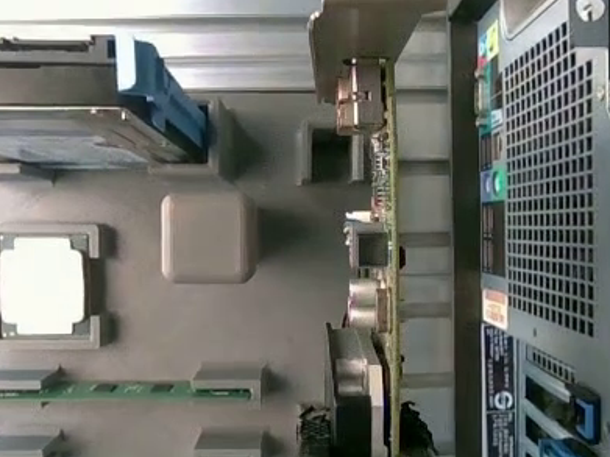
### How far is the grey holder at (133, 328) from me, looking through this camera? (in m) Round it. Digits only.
0.33

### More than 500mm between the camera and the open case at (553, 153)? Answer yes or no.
No.

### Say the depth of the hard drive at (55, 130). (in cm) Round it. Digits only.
22

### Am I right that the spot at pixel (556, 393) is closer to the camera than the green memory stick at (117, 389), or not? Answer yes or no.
Yes.

